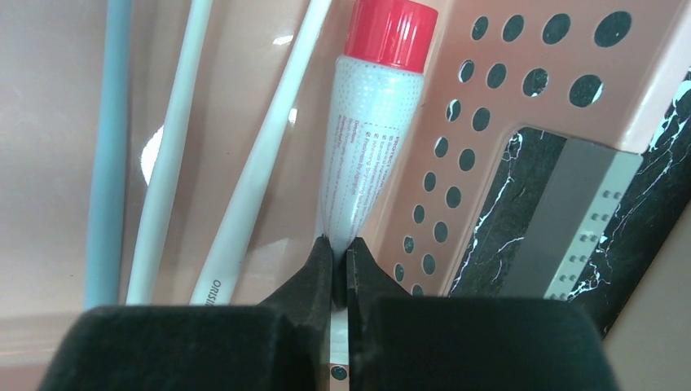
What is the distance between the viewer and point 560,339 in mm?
31

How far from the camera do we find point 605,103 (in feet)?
0.284

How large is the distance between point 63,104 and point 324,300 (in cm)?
10.3

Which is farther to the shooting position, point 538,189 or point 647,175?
point 647,175

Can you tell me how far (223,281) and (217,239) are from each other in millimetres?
20

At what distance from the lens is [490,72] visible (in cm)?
11.9

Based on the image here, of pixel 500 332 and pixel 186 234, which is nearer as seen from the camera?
pixel 500 332

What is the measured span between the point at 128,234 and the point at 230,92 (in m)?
0.065

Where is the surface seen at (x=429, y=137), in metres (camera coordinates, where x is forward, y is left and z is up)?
(0.145, -0.034, 0.025)

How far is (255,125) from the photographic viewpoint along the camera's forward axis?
13.0cm

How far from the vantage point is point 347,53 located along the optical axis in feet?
0.363

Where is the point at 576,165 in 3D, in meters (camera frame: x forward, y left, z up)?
(0.092, -0.060, 0.009)

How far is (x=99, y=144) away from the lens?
11.5cm

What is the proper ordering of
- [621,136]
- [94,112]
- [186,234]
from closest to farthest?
[621,136] < [94,112] < [186,234]

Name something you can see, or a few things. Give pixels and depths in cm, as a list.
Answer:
- toothpaste tube (371, 138): 11.3 cm
- pink basket (504, 122): 11.3 cm

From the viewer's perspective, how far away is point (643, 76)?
80mm

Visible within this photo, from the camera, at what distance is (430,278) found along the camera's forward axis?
0.139 m

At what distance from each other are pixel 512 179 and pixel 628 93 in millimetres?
37
